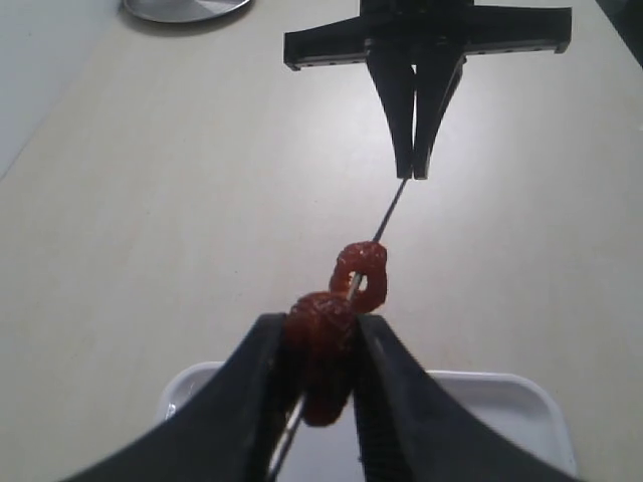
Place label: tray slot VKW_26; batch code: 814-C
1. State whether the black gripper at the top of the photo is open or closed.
Closed on a thin rod
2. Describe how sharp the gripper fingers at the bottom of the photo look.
They are very blurry and out of focus.
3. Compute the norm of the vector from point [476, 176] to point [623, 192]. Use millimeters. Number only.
129
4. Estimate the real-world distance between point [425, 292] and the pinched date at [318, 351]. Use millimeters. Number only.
296
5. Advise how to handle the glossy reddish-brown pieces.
Grip them gently, since they look soft and could be squashed or torn.
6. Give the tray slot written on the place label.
The tray slot is VKW_26.
